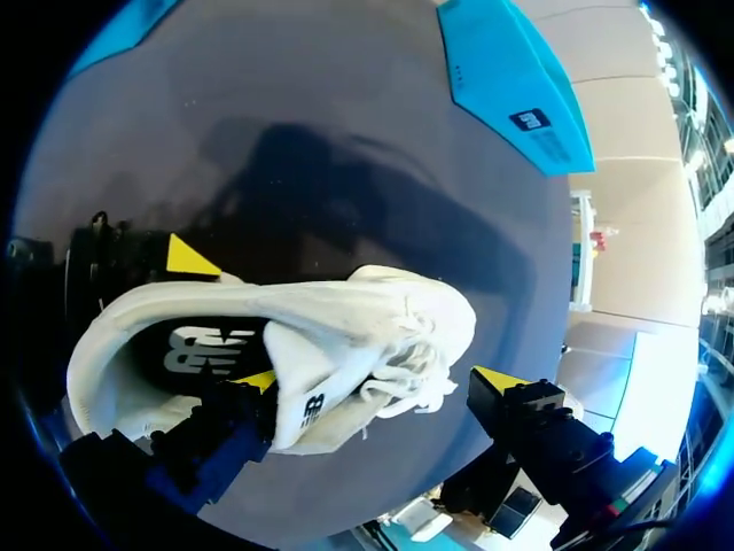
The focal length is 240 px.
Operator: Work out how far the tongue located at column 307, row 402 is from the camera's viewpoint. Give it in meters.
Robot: It's about 0.076 meters away.
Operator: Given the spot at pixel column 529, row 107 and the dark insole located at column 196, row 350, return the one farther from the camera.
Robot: The more distant is the spot at pixel column 529, row 107.
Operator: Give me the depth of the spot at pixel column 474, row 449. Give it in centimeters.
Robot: Looks like 38.2 centimeters.
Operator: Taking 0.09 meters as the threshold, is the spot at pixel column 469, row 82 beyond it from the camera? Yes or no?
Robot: yes
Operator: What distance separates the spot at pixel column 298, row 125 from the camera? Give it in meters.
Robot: Maybe 0.159 meters.
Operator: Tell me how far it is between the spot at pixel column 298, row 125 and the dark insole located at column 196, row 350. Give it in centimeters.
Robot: About 18.1 centimeters, straight-line.
